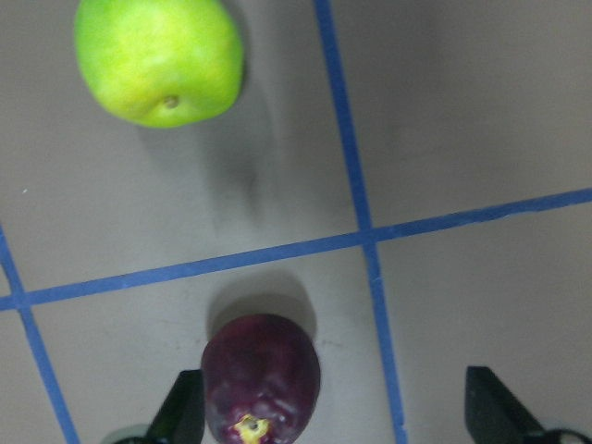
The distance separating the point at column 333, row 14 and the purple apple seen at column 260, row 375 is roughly 21.2 centimeters.
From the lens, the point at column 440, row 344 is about 30.7 centimeters away.
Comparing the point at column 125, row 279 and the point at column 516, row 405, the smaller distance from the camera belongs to the point at column 516, row 405.
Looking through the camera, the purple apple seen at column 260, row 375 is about 23.6 centimeters away.
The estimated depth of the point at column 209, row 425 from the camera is 24.1 centimeters.
